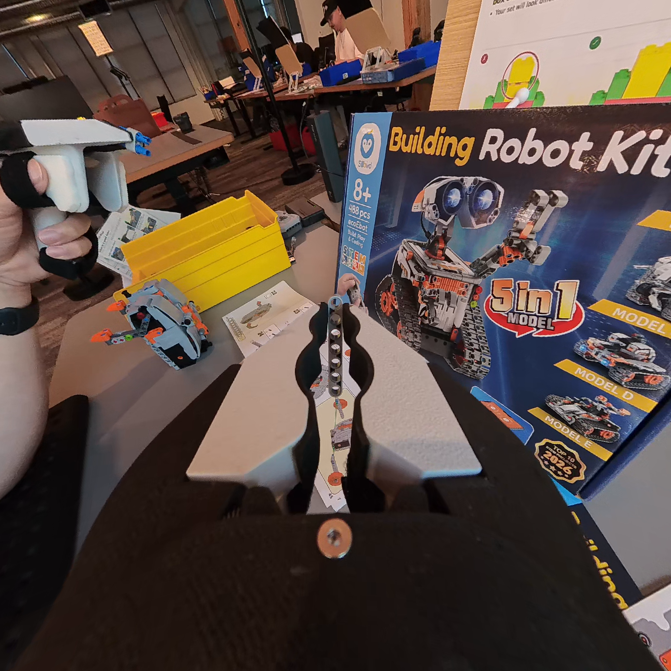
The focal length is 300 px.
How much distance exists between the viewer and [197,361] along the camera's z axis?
45.1 cm

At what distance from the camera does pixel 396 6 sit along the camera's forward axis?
4.648m

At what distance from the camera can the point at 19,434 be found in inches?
12.17

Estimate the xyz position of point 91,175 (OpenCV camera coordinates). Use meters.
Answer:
(-0.206, -0.135, 0.253)

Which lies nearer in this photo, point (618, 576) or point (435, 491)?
point (435, 491)

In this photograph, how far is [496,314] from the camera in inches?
8.71

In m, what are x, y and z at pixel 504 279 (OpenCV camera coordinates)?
(0.120, -0.040, 0.210)

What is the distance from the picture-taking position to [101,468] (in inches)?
14.17

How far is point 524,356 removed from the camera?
0.690ft

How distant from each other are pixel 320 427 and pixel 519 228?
0.250m

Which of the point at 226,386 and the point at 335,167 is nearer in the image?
the point at 226,386

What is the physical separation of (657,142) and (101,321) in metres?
0.793

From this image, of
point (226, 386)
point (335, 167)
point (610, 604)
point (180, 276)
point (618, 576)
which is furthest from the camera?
point (335, 167)

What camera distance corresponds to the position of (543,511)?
2.25 inches

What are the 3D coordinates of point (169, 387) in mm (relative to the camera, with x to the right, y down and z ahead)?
(-236, 73, 428)

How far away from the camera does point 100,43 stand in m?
4.111

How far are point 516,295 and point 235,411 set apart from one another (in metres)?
0.204

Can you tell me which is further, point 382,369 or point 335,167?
point 335,167

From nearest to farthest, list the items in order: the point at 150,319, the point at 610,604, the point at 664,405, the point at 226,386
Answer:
1. the point at 610,604
2. the point at 226,386
3. the point at 664,405
4. the point at 150,319

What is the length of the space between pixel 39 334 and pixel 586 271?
10.357 feet

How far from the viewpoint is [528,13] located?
221 millimetres

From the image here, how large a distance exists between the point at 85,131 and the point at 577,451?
1.320 ft

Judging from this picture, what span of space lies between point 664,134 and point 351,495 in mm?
300
